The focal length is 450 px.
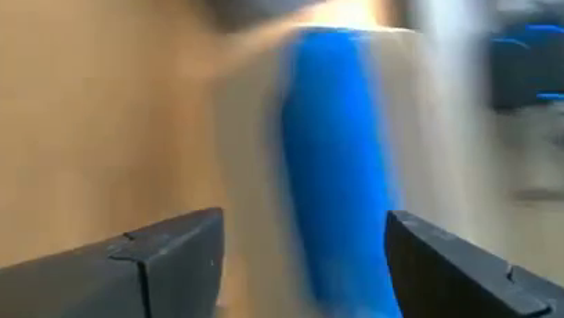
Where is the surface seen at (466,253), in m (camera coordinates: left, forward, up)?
(-0.032, 0.080, -0.017)

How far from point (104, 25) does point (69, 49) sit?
0.025 m

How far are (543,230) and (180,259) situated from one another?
288.8cm

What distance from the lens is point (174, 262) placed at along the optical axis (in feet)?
0.252

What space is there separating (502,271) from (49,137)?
20.7cm

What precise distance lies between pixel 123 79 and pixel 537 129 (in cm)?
274.8

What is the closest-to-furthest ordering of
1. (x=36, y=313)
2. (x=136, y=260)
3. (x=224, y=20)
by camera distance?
(x=36, y=313) < (x=136, y=260) < (x=224, y=20)

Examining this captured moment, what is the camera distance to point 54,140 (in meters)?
0.216

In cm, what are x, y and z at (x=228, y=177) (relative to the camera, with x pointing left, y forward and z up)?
(3.5, 29.2, -1.2)

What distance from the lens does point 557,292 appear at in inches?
2.62

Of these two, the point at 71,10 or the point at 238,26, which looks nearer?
the point at 71,10

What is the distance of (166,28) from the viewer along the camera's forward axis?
0.270 m

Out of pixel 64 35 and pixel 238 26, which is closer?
pixel 64 35

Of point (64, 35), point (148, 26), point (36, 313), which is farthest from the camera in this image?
point (148, 26)

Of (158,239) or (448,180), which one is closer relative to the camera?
(158,239)

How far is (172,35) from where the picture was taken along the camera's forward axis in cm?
27.3

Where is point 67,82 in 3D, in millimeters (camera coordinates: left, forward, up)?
(110, 224, 39)

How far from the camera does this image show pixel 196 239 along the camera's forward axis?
0.289 feet

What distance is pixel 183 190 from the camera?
26.7 cm

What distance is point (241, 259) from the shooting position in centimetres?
29.1

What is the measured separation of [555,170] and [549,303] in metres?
2.893

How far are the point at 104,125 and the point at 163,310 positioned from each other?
0.189 m

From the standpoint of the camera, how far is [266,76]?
0.899ft
